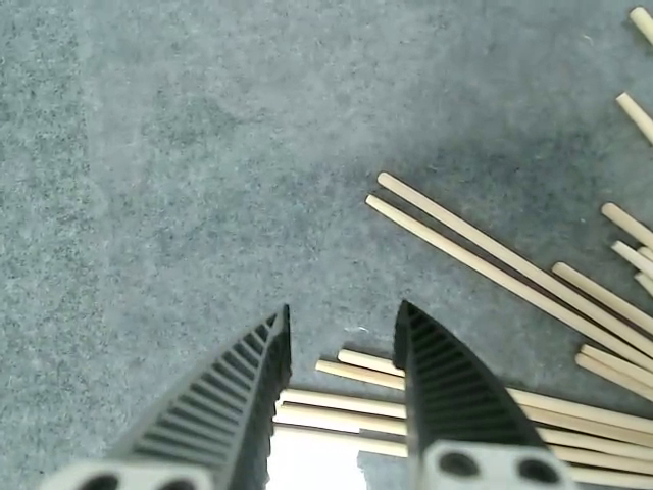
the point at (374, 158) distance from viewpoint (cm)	21.5
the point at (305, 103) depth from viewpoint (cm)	22.0
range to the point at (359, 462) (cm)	21.7
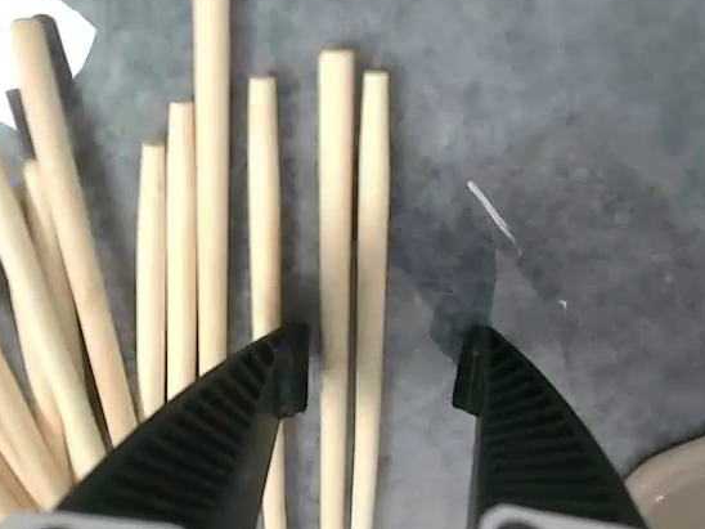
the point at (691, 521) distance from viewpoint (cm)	12.5
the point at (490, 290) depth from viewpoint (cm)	11.9
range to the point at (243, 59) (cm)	9.8
